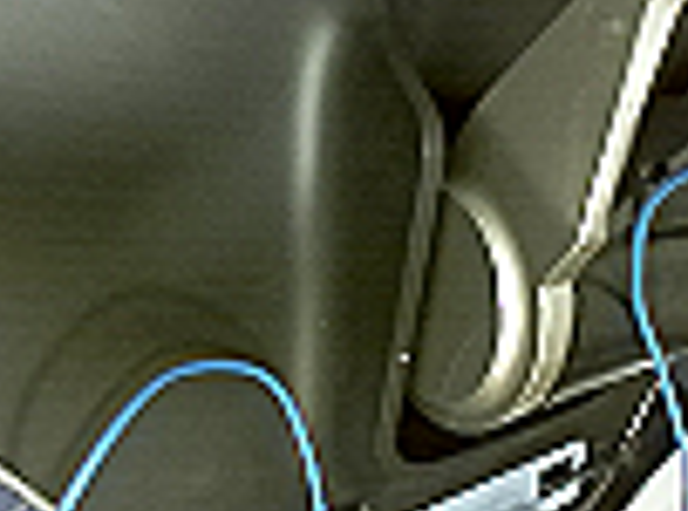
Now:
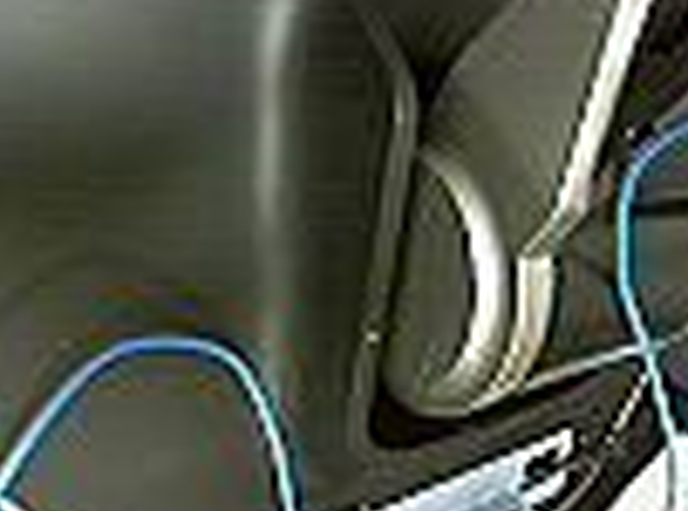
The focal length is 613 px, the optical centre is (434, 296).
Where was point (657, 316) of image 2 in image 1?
[670, 332]
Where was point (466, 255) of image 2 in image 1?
[493, 282]
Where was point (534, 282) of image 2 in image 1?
[555, 308]
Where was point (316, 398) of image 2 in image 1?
[346, 415]
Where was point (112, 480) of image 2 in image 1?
[158, 496]
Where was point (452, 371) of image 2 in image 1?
[481, 387]
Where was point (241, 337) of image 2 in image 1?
[277, 358]
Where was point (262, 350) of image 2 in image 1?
[296, 371]
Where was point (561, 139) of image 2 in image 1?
[582, 176]
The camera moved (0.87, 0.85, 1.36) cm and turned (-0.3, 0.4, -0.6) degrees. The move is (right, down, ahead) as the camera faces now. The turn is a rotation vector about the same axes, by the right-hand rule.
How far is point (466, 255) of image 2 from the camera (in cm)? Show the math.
Match in image 1: (493, 282)
Lens distortion: small
Without the rotation = (493, 282) rotated by (0.3, -0.4, 0.6) degrees = (489, 279)
Shift in y = 279 − 255 = 24 px
Pixels from centre = 279 − 296 = -17 px
Depth = (focal length × move down − pixels from centre × move ahead) / shift = (613 × 0.85 − (-17) × 1.36) / 24 = (521.05 − (-23.12)) / 24 = 544.17 / 24 = 22.7 cm
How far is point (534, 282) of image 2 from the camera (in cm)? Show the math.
Match in image 1: (555, 308)
Lens distortion: small
Without the rotation = (555, 308) rotated by (0.3, -0.4, 0.6) degrees = (550, 306)
Shift in y = 306 − 282 = 24 px
Pixels from centre = 306 − 296 = 10 px
Depth = (focal length × move down − pixels from centre × move ahead) / shift = (613 × 0.85 − 10 × 1.36) / 24 = (521.05 − 13.6) / 24 = 507.45 / 24 = 21.1 cm
